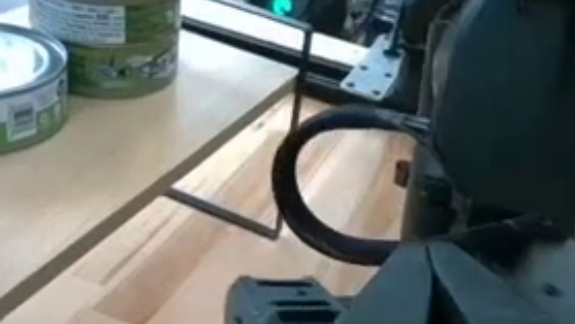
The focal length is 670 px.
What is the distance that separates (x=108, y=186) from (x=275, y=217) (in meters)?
0.251

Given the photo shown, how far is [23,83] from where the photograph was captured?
343 mm

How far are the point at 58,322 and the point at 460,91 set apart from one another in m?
0.367

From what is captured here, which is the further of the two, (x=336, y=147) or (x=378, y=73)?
(x=378, y=73)

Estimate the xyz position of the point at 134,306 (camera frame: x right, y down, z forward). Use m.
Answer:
(-0.102, 0.098, 0.471)

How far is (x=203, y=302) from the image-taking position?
0.479 m

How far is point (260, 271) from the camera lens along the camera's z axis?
1.681 ft

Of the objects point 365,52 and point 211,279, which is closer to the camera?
point 211,279

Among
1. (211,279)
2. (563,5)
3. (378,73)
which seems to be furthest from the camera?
(378,73)

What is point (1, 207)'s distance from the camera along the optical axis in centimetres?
31.3

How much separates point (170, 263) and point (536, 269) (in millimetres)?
344

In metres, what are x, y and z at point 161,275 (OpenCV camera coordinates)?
(-0.089, 0.082, 0.499)

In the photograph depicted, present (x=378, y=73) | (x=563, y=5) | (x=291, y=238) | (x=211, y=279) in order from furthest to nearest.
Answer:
(x=378, y=73)
(x=291, y=238)
(x=211, y=279)
(x=563, y=5)

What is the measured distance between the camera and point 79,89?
1.306ft

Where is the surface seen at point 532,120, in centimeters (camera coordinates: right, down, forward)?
(6.1, -1.0, 15.9)

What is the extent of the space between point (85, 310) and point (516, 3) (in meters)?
0.384

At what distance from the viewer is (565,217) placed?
0.161 meters

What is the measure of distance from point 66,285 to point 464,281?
1.427 feet

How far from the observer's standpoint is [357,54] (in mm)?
854

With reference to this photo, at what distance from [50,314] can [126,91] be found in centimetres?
16.2

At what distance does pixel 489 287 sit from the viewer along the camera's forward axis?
84mm

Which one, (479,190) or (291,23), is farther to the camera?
(291,23)

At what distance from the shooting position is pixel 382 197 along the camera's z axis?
0.615m
